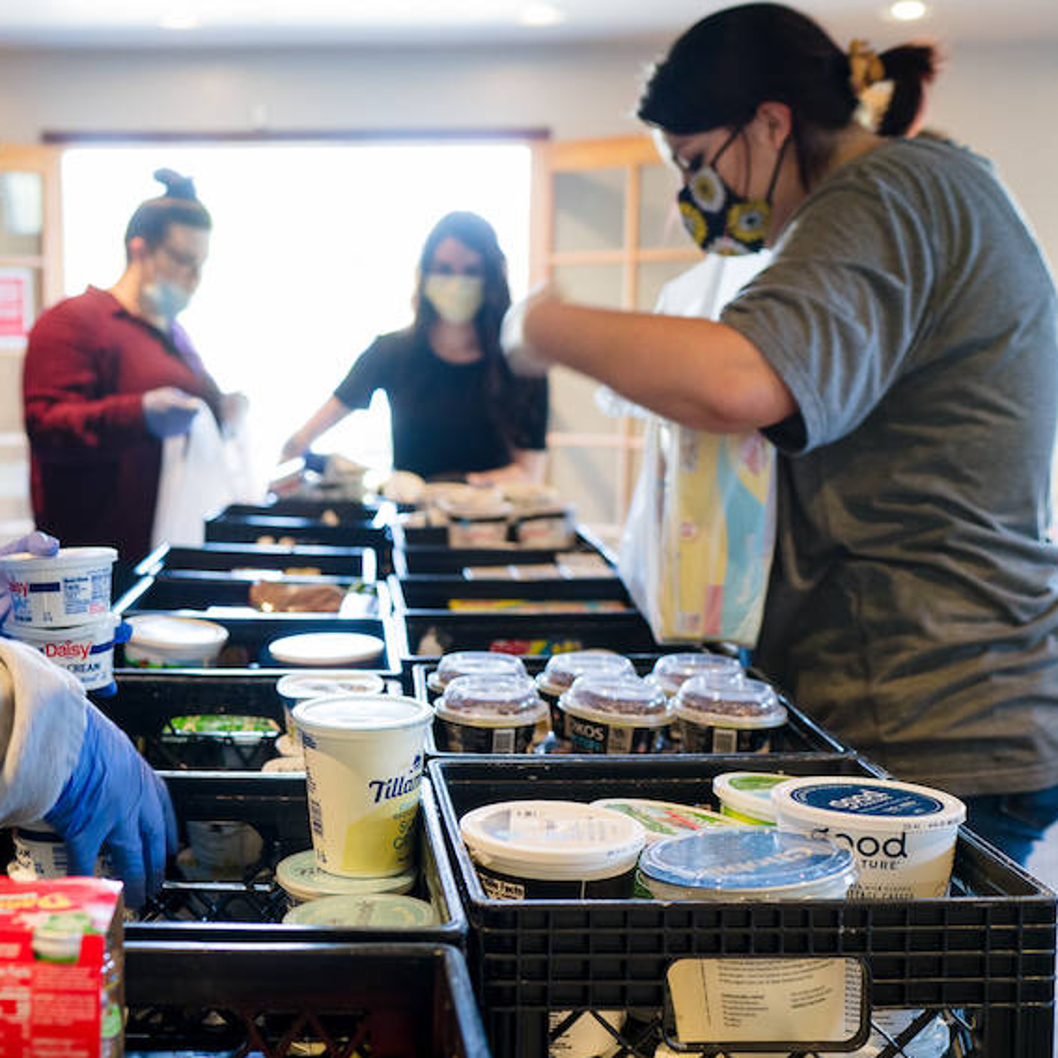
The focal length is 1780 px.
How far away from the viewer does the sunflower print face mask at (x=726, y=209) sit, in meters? ~1.907 m.
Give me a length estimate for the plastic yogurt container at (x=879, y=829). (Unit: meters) ~0.130 m.
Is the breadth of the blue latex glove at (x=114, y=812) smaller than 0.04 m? No.
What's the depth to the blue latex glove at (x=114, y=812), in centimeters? ~122.7 cm.
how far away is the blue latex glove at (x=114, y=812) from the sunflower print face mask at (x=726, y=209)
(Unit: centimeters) ~105.7 cm.
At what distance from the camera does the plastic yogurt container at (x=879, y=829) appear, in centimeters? ~121.1 cm.
